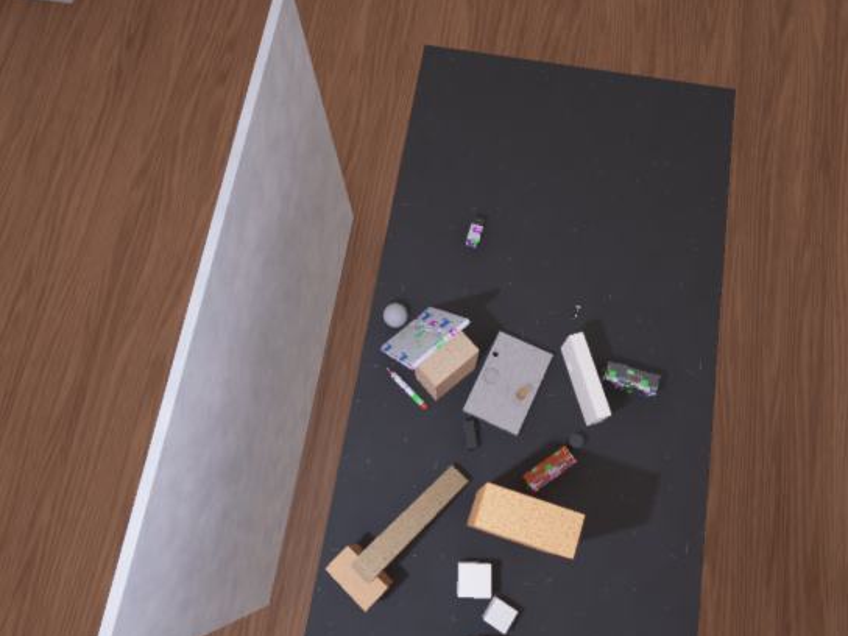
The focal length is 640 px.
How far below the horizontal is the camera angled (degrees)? 72
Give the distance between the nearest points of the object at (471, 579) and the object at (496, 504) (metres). 0.049
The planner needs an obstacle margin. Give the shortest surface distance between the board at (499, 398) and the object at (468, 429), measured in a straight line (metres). 0.010
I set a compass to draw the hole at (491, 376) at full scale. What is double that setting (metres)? 0.032
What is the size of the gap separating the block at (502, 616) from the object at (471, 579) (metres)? 0.010
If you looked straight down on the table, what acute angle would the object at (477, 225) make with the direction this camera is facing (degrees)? 22
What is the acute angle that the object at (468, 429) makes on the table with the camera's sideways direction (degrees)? 83
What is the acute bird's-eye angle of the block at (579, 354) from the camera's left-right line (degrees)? 75
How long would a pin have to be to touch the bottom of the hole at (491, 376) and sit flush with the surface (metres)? 0.010
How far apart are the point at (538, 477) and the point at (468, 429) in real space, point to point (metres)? 0.152
